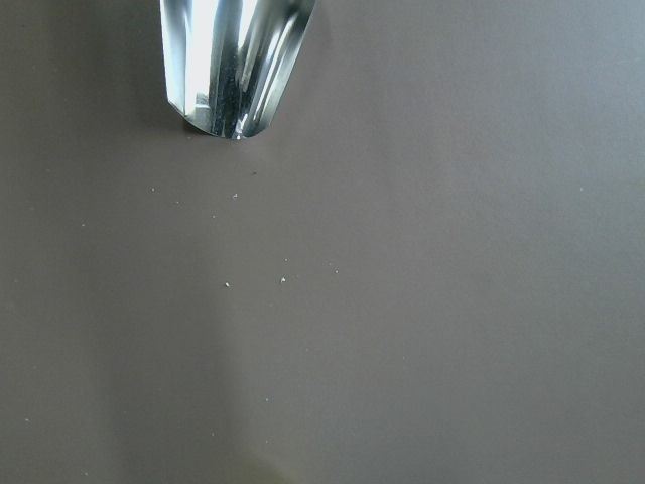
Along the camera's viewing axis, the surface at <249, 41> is 29.3 centimeters out.
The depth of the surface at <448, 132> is 32.5 centimeters.
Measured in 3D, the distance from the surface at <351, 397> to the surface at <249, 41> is 25.1 centimeters.
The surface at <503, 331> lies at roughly 33.6 centimeters from the camera.
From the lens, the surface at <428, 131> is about 32.4 centimeters away.
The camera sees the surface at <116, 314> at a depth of 32.6 centimeters.
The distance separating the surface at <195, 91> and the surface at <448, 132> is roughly 17.3 centimeters.
